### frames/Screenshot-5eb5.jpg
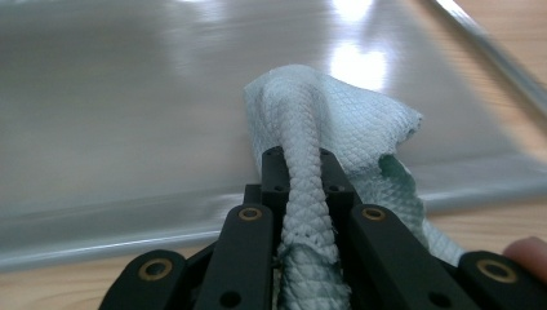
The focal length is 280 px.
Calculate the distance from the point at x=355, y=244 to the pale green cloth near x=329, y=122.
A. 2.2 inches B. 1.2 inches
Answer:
A.
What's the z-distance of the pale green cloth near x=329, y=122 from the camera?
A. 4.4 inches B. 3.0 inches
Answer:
A.
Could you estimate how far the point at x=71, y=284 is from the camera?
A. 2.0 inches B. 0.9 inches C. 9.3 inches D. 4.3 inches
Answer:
D.
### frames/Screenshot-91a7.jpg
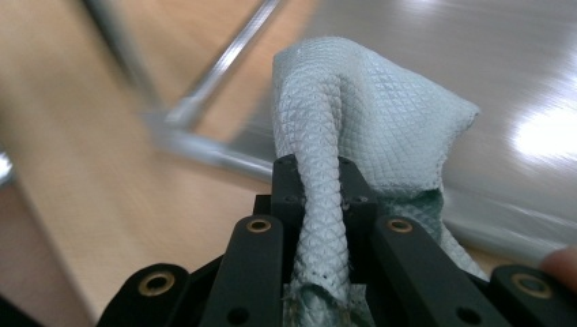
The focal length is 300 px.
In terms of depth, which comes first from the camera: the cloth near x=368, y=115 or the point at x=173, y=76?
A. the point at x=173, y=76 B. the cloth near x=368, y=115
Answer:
B.
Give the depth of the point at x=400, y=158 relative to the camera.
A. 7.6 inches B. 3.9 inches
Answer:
B.
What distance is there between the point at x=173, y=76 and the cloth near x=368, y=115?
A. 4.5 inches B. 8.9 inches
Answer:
A.
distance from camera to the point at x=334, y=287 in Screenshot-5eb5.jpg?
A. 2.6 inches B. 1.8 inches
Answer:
A.
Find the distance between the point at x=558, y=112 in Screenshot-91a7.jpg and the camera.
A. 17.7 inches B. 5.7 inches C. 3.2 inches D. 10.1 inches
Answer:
B.
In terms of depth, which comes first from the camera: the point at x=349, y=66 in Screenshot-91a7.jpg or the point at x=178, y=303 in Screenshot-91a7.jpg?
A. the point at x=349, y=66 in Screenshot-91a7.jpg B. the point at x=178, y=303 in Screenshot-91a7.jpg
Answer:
B.
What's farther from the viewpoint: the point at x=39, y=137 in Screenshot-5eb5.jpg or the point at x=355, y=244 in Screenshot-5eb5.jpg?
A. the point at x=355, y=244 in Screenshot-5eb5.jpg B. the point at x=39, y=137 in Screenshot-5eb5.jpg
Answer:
B.
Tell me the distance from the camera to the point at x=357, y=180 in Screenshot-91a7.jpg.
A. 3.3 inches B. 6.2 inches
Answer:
A.
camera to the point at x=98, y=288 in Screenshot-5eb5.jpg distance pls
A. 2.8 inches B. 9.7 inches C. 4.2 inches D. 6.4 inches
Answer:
C.
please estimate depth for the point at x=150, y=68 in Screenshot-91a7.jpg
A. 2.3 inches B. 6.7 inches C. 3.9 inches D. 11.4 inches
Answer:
B.
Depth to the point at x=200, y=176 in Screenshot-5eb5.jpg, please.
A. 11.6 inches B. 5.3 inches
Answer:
B.
